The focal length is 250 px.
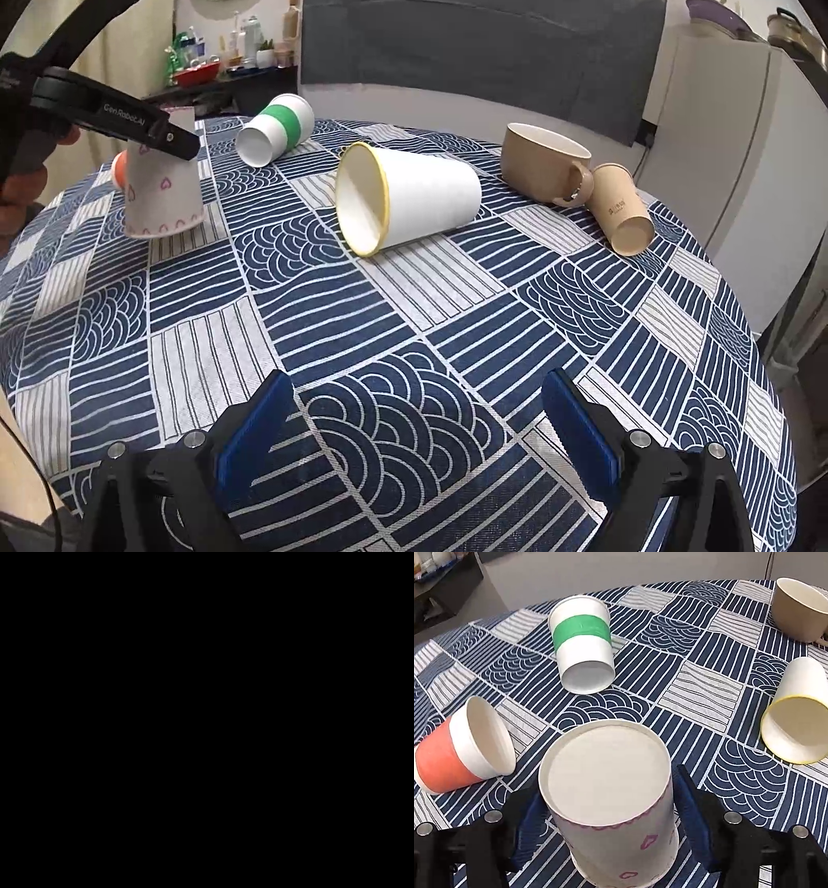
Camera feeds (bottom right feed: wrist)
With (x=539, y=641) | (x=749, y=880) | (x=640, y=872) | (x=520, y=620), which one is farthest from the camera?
(x=520, y=620)

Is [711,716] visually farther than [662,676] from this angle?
No

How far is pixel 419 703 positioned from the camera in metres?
0.274

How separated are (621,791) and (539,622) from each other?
33.5cm

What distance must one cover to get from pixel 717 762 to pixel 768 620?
26.6cm

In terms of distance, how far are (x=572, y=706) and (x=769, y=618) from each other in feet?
1.077

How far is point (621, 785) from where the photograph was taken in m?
0.090

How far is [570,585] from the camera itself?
33.03 inches

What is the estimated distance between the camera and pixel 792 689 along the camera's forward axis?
0.159 metres

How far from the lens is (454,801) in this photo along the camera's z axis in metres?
0.193

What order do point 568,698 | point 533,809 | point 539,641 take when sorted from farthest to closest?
point 539,641, point 568,698, point 533,809

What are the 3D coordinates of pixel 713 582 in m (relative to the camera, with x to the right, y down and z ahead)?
(0.174, -0.251, 0.380)

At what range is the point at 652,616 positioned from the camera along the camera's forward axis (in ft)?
1.049

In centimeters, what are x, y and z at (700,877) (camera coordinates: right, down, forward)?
(5.9, 11.7, 14.8)

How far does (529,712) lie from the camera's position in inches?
9.74

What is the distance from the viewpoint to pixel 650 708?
238 mm

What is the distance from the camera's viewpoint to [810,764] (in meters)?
0.184

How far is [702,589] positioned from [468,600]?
932 mm

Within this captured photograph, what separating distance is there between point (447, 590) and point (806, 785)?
89.1cm

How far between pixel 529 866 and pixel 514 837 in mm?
128

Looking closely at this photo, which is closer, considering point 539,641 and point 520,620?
point 539,641

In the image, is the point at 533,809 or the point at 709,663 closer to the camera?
the point at 533,809

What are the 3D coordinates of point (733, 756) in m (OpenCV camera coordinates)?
(0.099, 0.033, 0.200)
